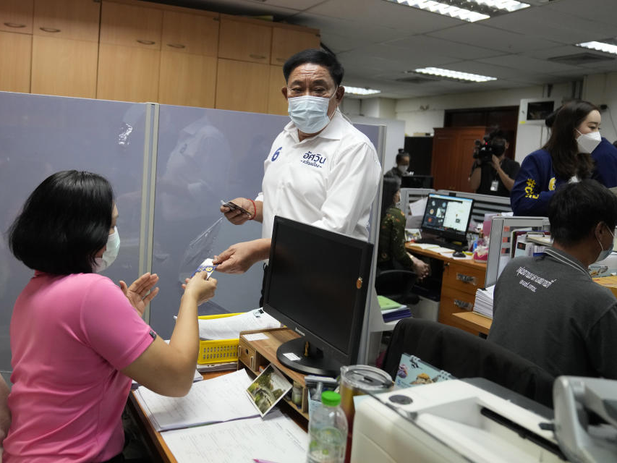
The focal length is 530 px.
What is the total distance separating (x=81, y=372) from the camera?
1.08 meters

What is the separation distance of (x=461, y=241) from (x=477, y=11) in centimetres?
203

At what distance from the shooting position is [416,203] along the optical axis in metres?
5.07

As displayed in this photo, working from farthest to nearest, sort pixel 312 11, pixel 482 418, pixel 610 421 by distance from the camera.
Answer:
pixel 312 11
pixel 482 418
pixel 610 421

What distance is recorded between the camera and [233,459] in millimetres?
1101

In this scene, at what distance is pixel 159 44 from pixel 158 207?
2743 millimetres

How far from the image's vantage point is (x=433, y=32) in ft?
17.9

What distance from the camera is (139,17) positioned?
4553 millimetres

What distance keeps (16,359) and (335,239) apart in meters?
0.76

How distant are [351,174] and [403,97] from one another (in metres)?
9.47

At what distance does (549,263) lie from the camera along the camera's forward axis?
63.7 inches

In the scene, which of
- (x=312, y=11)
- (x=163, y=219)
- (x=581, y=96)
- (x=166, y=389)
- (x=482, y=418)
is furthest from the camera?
(x=581, y=96)

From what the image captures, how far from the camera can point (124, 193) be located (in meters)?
2.41

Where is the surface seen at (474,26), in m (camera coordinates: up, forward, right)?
(1.99, 5.13, 1.61)

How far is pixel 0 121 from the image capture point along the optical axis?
7.24 ft

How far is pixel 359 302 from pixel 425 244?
11.5ft

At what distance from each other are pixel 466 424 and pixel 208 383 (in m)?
0.86

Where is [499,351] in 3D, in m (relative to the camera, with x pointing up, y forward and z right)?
(-0.25, 1.10, 0.40)

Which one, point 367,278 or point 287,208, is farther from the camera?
point 287,208

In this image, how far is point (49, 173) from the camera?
7.49 feet

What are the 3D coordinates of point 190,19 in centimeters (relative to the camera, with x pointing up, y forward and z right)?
(192, 475, -107)

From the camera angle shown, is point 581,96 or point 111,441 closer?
point 111,441
